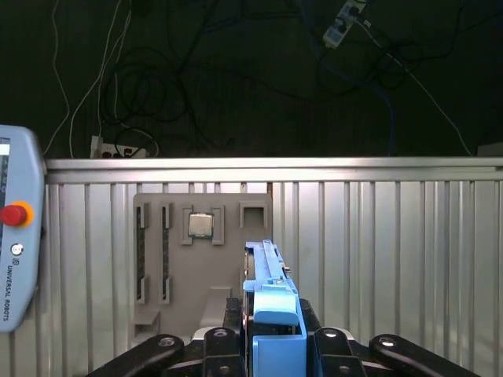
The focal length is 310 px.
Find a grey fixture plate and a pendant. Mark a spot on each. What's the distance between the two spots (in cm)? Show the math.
Grey fixture plate: pixel (201, 266), depth ≈ 46.6 cm
Pendant: pixel (16, 235), depth ≈ 43.4 cm
Gap in the image plane ≈ 26.2 cm
Depth gap = 46.6 - 43.4 = 3.2 cm
Straight-line distance = sqrt(gap in the image plane^2 + depth gap^2) = sqrt(26.2^2 + 3.2^2) = 26.4 cm
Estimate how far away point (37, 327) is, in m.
0.47
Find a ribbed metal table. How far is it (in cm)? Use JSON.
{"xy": [377, 235], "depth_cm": 48.0}
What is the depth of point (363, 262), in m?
0.48
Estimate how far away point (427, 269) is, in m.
0.48
